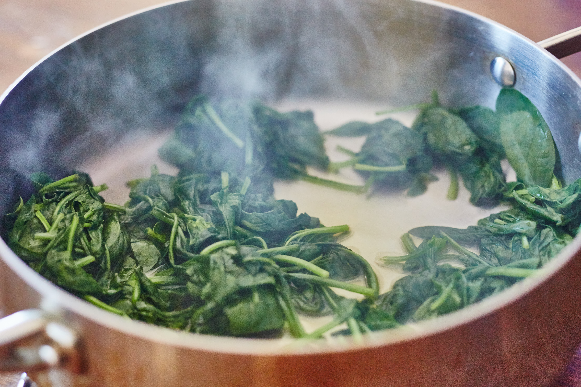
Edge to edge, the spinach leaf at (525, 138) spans 0.9 in.
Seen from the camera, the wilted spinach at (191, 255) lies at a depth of 11.3 in.
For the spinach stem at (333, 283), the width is 0.1 in.
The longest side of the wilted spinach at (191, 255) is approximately 6.2 in.
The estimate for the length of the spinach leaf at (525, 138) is 1.9 in.
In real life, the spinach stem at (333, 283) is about 1.5 in long.
